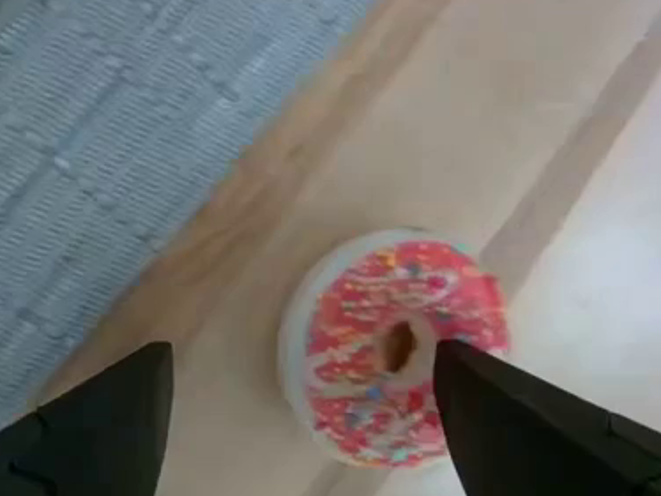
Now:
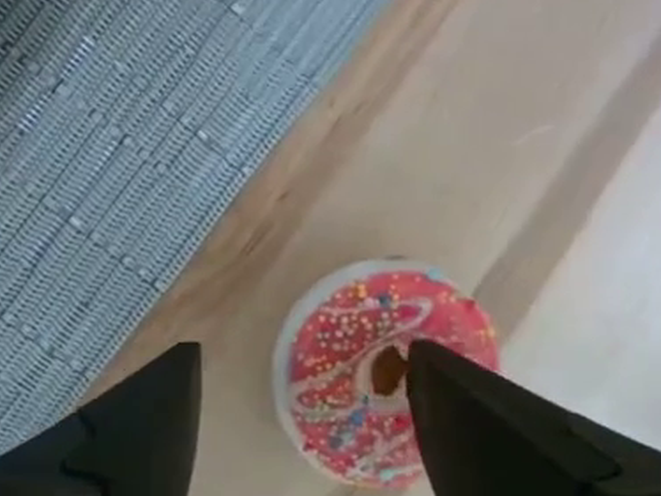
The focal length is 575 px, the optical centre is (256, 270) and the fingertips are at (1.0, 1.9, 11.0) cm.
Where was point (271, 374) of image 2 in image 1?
[278, 347]
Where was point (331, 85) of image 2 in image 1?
[350, 37]
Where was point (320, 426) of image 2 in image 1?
[338, 402]
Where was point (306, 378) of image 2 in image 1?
[326, 350]
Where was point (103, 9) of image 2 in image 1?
out of view
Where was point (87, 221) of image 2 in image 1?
[75, 163]
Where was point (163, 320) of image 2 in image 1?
[155, 282]
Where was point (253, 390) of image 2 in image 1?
[253, 365]
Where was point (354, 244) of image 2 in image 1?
[362, 210]
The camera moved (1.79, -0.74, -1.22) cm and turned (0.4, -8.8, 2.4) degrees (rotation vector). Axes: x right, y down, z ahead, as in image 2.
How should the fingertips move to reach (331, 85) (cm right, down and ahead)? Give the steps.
Same point in image 1: (350, 37)
Lens distortion: small
Without the rotation = (350, 37) rotated by (-0.4, 8.8, -2.4) degrees = (433, 27)
Disparity in x = 433 - 331 = 102 px
Pixels from centre = 433 - 256 = 177 px
Depth = (focal length * move right - pixels from centre * move ahead) / disparity = (575 * 1.79 - 177 * (-1.22)) / 102 = (1029.25 - (-215.94)) / 102 = 1245.19 / 102 = 12.2 cm
Right of the camera = (x - centre x) * depth / focal length = (331 - 256) * 12.2 / 575 = 1.6 cm
Down from the camera = (y - centre y) * depth / focal length = (85 - 270) * 12.2 / 575 = -3.9 cm
Offset = (right, down, depth) - fingertips = (1.6, -3.9, 12.2) - (1.0, 1.9, 11.0) = (0.6, -5.8, 1.2) cm
If I closed now, would that point be between the fingertips? no
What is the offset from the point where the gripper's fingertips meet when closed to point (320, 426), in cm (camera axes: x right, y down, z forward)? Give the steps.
Same point in image 1: (338, 402)
Lens distortion: small
Without the rotation = (338, 402) rotated by (-0.4, 8.8, -2.4) degrees = (437, 405)
Disparity in x = 437 - 320 = 117 px
Pixels from centre = 437 - 256 = 181 px
Depth = (focal length * move right - pixels from centre * move ahead) / disparity = (575 * 1.79 - 181 * (-1.22)) / 117 = (1029.25 - (-220.82)) / 117 = 1250.07 / 117 = 10.7 cm
Right of the camera = (x - centre x) * depth / focal length = (320 - 256) * 10.7 / 575 = 1.2 cm
Down from the camera = (y - centre y) * depth / focal length = (426 - 270) * 10.7 / 575 = 2.9 cm
Offset = (right, down, depth) - fingertips = (1.2, 2.9, 10.7) - (1.0, 1.9, 11.0) = (0.2, 1.0, -0.3) cm
If I closed now, would that point be between the fingertips? yes
